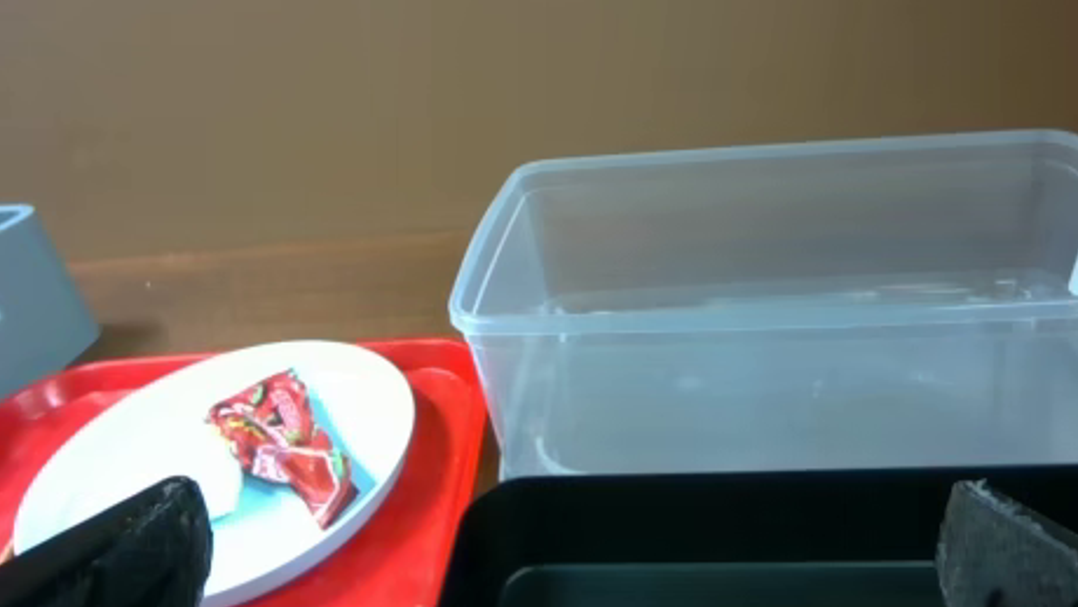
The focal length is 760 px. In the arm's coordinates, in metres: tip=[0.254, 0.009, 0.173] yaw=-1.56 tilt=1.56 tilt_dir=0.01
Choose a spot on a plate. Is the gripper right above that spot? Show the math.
Plate: at (270, 542)
Where the gripper would land: below the picture
Offset right in the picture ≈ -0.157 m
Offset up in the picture ≈ 0.179 m
Picture right, in the arm's axes = (cos(yaw), sin(yaw)) = (cos(-1.56), sin(-1.56)) = (0.011, -1.000)
Picture up, in the arm's axes = (-sin(yaw), cos(yaw)) = (1.000, 0.011)
Move = offset right × picture right + offset up × picture up = -0.157 × (0.011, -1.000) + 0.179 × (1.000, 0.011) = (0.177, 0.159) m
New position = tip + move = (0.254, 0.009) + (0.177, 0.159) = (0.431, 0.168) m
Length of the move = √(0.177² + 0.159²) = 0.238 m
Lined up (within 0.02 m)? 0.238 ≥ 0.02, so no
